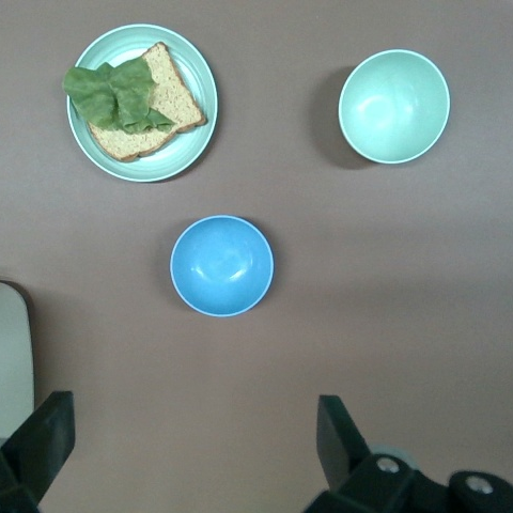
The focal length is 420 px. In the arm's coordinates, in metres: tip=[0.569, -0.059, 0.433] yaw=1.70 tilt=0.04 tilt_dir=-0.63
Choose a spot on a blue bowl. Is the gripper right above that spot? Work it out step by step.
Blue bowl: at (221, 266)
Going straight down, the gripper lands at: (224, 269)
Offset right in the picture: about -0.003 m
Offset up in the picture: about 0.004 m
Picture right, in the arm's axes = (cos(yaw), sin(yaw)) = (cos(1.70), sin(1.70)) = (-0.129, 0.992)
Picture up, in the arm's axes = (-sin(yaw), cos(yaw)) = (-0.992, -0.129)
Move = offset right * picture right + offset up * picture up = -0.003 * (-0.129, 0.992) + 0.004 * (-0.992, -0.129) = (-0.004, -0.003) m
New position = tip + move = (0.569, -0.059) + (-0.004, -0.003) = (0.565, -0.062) m
Length of the move = sqrt((-0.004)^2 + (-0.003)^2) = 0.005 m
Lined up (within 0.02 m)? 0.005 < 0.02, so yes
